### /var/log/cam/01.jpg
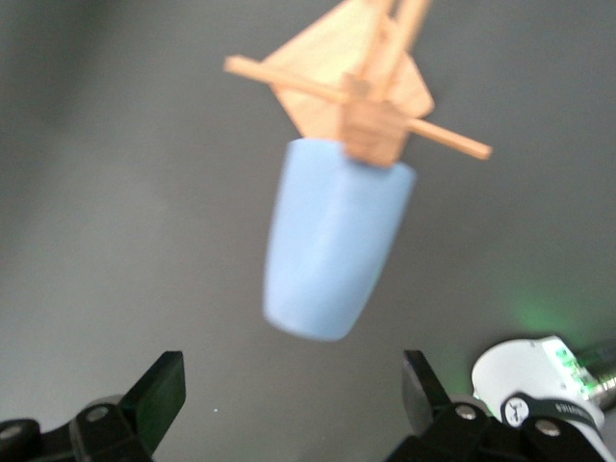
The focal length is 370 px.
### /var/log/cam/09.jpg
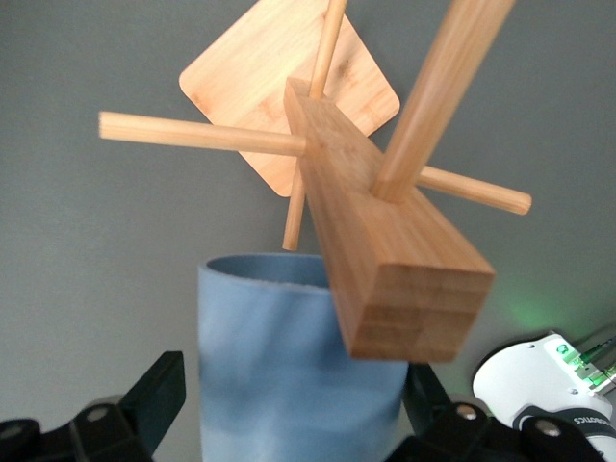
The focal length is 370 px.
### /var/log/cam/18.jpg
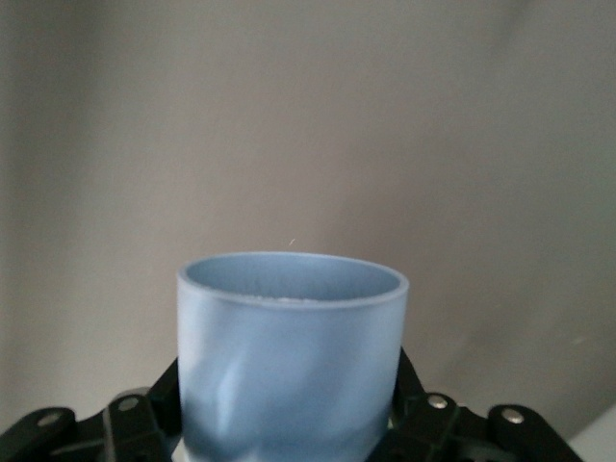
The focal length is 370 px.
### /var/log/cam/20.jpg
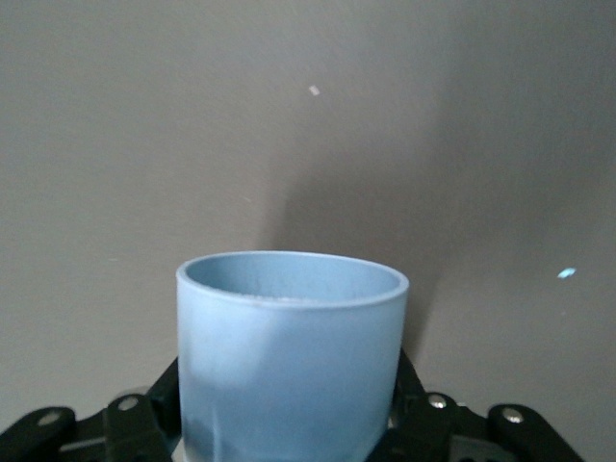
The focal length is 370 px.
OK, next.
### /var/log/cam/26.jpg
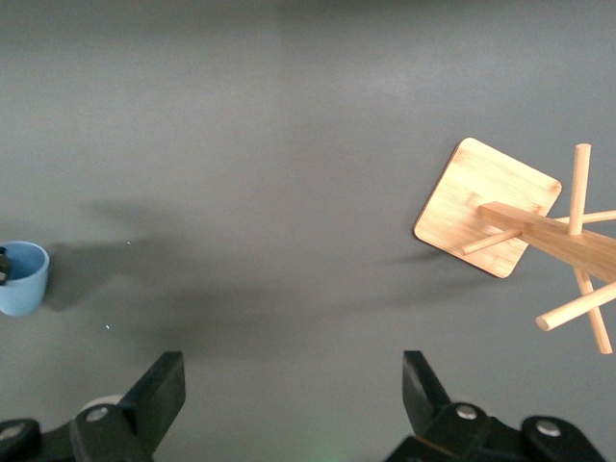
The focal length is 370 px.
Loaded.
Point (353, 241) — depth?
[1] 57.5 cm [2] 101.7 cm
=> [1] 57.5 cm
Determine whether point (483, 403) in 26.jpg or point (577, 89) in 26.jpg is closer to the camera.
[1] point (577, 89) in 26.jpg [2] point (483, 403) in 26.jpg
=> [1] point (577, 89) in 26.jpg
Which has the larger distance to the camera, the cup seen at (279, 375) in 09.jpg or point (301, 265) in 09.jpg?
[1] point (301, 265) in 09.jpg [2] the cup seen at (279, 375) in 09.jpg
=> [1] point (301, 265) in 09.jpg
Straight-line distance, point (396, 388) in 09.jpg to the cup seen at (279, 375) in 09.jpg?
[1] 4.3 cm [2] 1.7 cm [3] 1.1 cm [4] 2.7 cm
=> [1] 4.3 cm
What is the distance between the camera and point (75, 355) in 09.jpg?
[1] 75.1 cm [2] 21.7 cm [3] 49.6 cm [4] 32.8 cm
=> [3] 49.6 cm
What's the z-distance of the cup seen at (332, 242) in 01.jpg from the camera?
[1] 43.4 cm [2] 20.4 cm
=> [2] 20.4 cm
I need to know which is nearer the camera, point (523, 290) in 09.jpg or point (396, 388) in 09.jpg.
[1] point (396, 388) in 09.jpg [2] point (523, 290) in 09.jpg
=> [1] point (396, 388) in 09.jpg
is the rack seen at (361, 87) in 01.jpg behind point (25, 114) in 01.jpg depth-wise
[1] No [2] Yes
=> [1] No
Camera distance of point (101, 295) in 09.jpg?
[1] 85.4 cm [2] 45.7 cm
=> [2] 45.7 cm
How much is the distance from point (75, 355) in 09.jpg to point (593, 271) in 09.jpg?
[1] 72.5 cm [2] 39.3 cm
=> [1] 72.5 cm
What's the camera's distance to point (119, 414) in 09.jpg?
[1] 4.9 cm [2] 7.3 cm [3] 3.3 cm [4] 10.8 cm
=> [4] 10.8 cm
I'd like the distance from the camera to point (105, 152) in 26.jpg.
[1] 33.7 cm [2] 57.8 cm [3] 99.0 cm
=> [2] 57.8 cm
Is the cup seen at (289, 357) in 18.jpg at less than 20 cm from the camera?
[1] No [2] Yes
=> [2] Yes
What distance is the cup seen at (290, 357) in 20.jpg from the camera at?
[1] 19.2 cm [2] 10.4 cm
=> [2] 10.4 cm
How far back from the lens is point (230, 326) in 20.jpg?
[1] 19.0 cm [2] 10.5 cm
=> [2] 10.5 cm
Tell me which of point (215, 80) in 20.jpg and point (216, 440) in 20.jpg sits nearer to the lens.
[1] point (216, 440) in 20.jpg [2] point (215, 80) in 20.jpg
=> [1] point (216, 440) in 20.jpg
